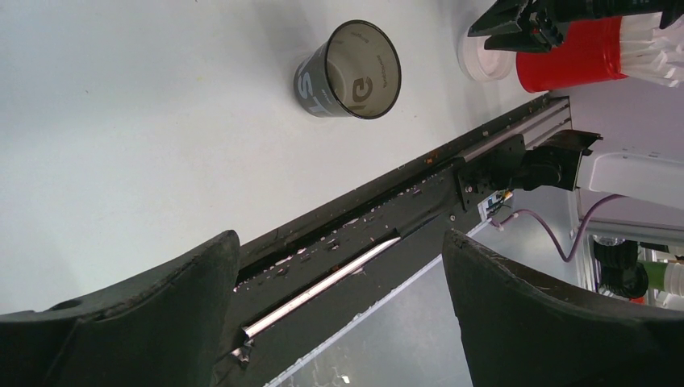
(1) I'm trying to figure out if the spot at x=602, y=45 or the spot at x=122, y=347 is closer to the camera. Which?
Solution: Pretty sure it's the spot at x=122, y=347.
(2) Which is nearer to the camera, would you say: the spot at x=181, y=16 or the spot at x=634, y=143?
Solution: I'd say the spot at x=181, y=16.
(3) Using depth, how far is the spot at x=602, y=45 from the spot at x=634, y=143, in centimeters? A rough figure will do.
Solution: Looks like 29cm.
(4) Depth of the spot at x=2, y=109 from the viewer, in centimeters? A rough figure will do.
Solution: Approximately 25cm.
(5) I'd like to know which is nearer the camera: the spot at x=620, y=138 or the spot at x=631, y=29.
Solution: The spot at x=631, y=29 is nearer.
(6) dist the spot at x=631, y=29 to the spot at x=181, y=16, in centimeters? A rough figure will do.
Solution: The distance is about 59cm.
